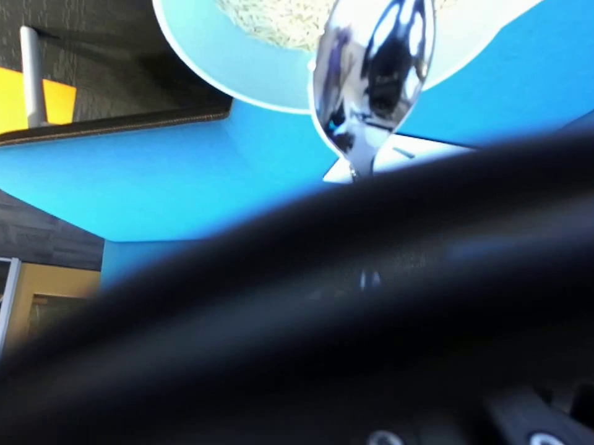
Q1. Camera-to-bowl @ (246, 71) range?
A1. 25.2 cm

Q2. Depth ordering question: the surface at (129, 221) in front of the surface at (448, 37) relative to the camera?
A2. no

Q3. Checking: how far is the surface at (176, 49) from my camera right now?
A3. 21.1 cm

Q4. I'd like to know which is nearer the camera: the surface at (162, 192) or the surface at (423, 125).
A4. the surface at (423, 125)

